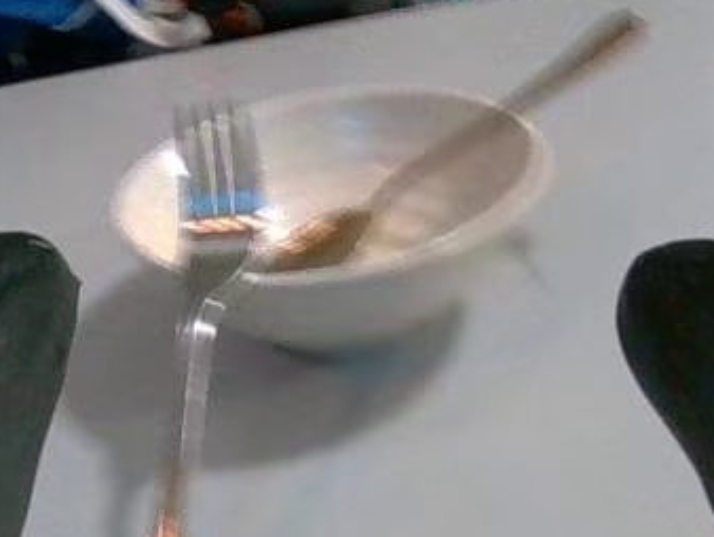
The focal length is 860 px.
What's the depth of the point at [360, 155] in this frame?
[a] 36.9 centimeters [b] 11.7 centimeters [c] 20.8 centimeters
a
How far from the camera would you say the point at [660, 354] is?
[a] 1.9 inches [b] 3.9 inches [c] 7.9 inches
b
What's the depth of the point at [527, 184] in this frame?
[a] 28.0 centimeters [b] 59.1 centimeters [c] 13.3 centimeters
a
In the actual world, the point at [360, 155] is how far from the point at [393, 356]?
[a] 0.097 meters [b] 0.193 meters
a
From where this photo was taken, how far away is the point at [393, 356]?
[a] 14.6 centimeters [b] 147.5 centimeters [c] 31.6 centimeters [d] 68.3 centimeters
c
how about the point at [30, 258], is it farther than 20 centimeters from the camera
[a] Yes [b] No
b
